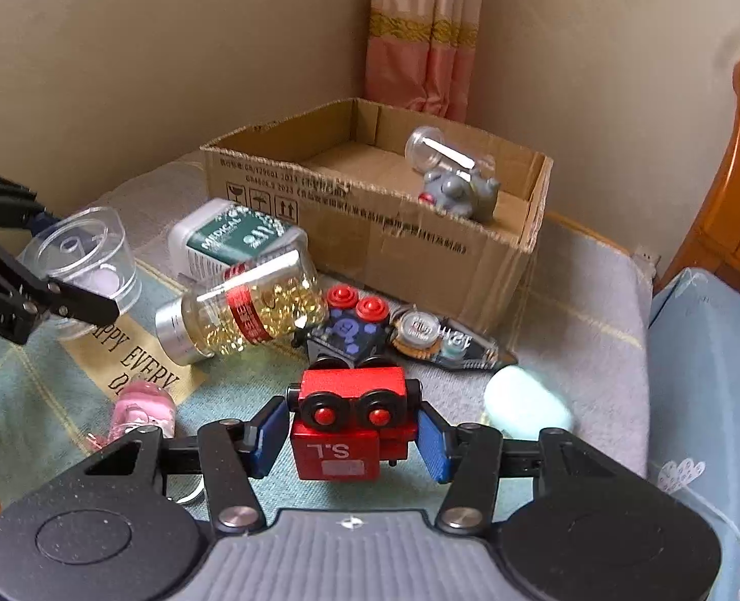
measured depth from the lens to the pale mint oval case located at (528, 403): 19.4 centimeters.
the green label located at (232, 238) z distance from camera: 23.7 centimeters.
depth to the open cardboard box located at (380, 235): 23.9 centimeters.
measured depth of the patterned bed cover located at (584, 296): 31.0 centimeters.
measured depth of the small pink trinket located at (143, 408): 15.3 centimeters.
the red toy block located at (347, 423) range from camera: 11.9 centimeters.
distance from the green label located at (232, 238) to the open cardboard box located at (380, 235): 9.7 centimeters.
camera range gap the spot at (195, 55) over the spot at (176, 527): 36.8 centimeters.
